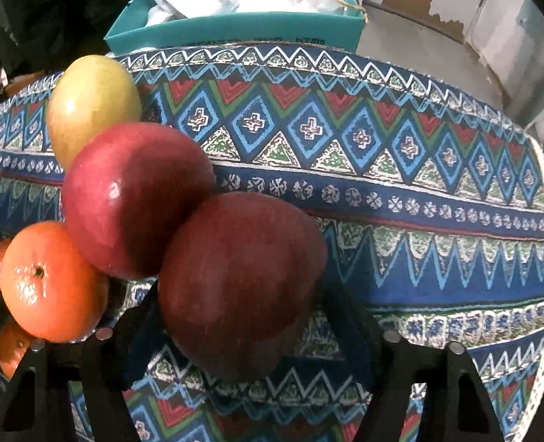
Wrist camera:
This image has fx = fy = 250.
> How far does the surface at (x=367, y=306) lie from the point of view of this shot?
Its depth is about 12.6 centimeters.
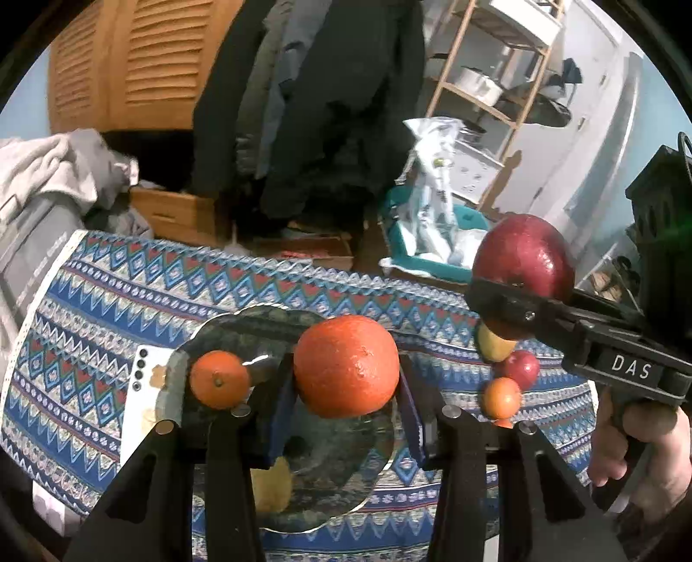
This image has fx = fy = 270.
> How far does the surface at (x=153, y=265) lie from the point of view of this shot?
Its depth is about 30.7 centimeters.
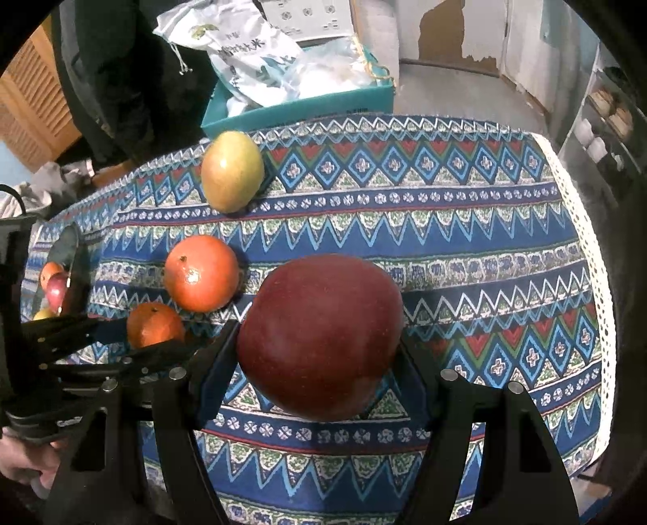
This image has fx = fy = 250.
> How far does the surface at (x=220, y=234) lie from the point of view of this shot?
Its depth is about 24.6 centimeters.
